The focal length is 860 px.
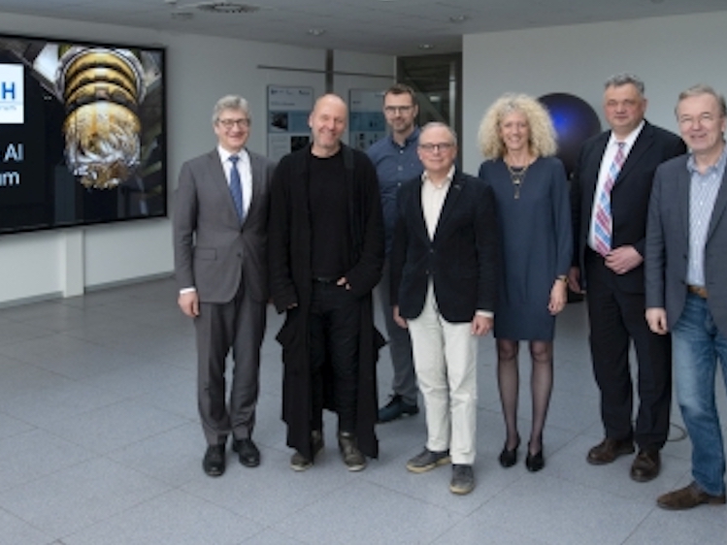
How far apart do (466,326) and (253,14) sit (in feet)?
16.3

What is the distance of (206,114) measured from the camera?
9.14 metres

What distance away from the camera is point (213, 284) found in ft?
11.7

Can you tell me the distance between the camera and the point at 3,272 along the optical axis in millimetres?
7331

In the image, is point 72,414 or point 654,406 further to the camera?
point 72,414

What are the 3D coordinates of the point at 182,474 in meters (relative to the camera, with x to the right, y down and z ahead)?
(-0.77, 0.87, 3.66)

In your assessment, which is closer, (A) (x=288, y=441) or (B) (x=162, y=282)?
(A) (x=288, y=441)

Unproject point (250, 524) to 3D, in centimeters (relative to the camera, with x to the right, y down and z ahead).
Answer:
(-42, 93, 318)

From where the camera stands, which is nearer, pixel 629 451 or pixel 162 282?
pixel 629 451

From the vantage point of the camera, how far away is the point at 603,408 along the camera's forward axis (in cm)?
385

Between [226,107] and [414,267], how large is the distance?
1020 millimetres

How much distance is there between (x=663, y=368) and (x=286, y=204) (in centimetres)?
169

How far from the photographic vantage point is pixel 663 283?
3.26 metres

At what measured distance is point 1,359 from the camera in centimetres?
562

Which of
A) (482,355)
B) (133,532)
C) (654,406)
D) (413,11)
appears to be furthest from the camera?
(413,11)

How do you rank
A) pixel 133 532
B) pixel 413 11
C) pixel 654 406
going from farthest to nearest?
pixel 413 11 > pixel 654 406 > pixel 133 532

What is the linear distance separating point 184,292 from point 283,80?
6.88m

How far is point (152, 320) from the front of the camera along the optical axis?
6895 millimetres

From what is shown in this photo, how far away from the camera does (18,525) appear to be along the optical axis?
10.3 feet

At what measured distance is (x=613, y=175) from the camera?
11.7 feet

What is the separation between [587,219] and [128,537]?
2.21m

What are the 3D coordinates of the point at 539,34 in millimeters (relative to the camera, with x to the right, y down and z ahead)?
(1763, -2396, 8731)

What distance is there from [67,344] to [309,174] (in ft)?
10.8
